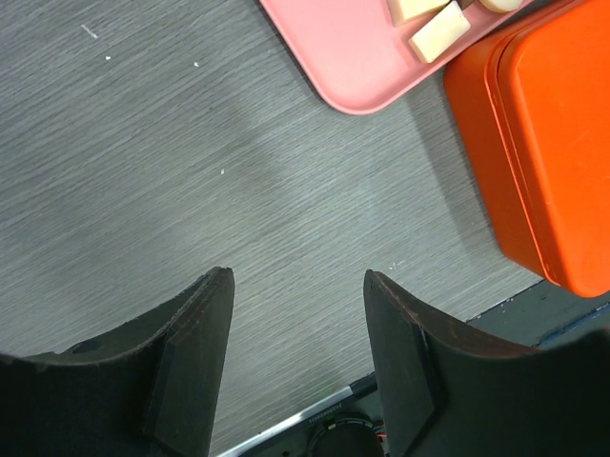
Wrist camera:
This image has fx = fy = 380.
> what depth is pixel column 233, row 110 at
25.8 centimetres
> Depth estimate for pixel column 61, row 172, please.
25.4 centimetres
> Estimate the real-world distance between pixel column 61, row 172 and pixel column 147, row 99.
7.8 centimetres
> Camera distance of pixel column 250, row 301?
29.9 centimetres
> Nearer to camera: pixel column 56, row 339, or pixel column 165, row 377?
pixel column 165, row 377
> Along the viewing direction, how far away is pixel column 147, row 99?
24.9 centimetres
